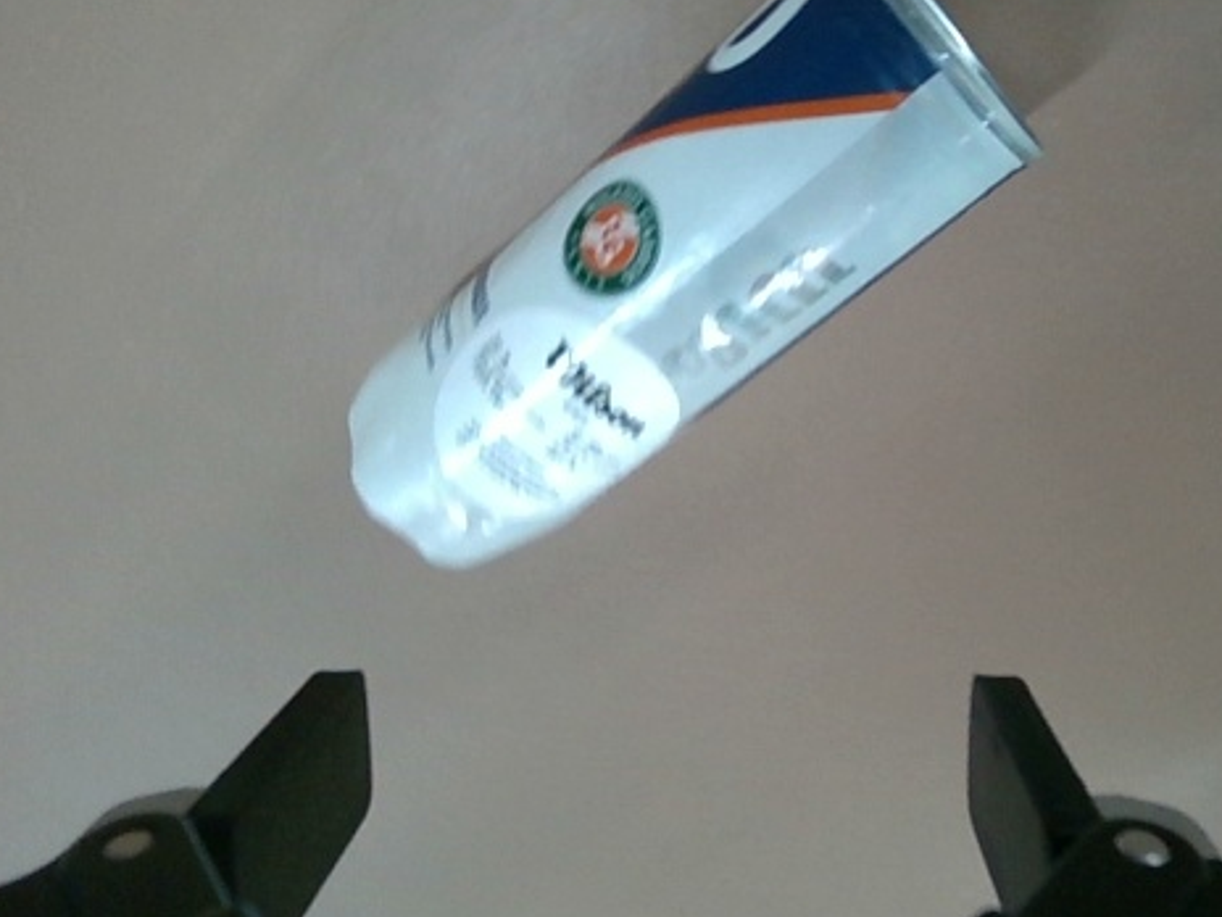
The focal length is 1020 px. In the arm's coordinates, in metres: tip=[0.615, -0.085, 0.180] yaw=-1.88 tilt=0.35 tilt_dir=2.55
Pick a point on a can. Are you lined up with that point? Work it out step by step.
Can: pixel (844, 125)
Going straight down, the gripper lands at: (737, 389)
Offset right in the image ≈ 0.027 m
Offset up in the image ≈ 0.074 m
Image right, in the arm's axes = (cos(yaw), sin(yaw)) = (cos(-1.88), sin(-1.88)) = (-0.304, -0.953)
Image up, in the arm's axes = (-sin(yaw), cos(yaw)) = (0.953, -0.304)
Move = offset right × image right + offset up × image up = 0.027 × (-0.304, -0.953) + 0.074 × (0.953, -0.304) = (0.062, -0.048) m
Goal = tip + move = (0.615, -0.085) + (0.062, -0.048) = (0.677, -0.133) m
Distance to move = √(0.062² + (-0.048)²) = 0.078 m
Lined up (within 0.02 m)? 0.078 ≥ 0.02, so no
